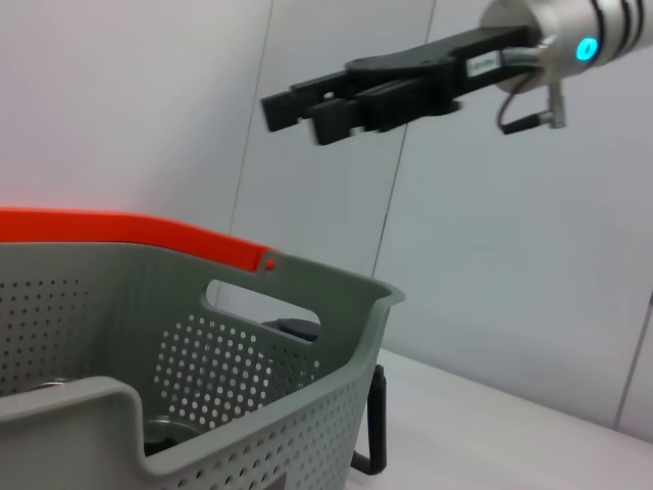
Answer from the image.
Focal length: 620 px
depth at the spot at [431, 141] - 92.1 centimeters
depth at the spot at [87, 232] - 47.6 centimeters
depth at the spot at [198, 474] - 24.5 centimeters
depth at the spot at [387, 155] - 93.2 centimeters
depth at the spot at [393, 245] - 95.6 centimeters
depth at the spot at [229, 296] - 67.6 centimeters
